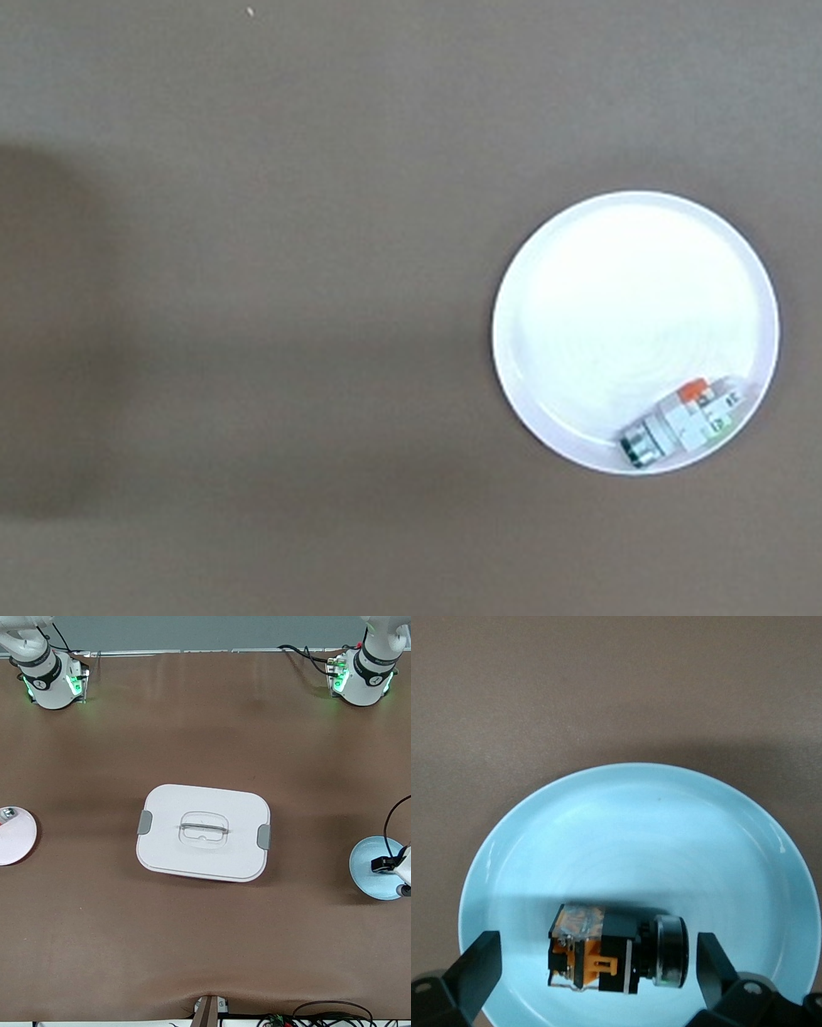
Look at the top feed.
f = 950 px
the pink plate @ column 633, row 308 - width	19 centimetres
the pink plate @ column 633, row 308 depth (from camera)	62 centimetres
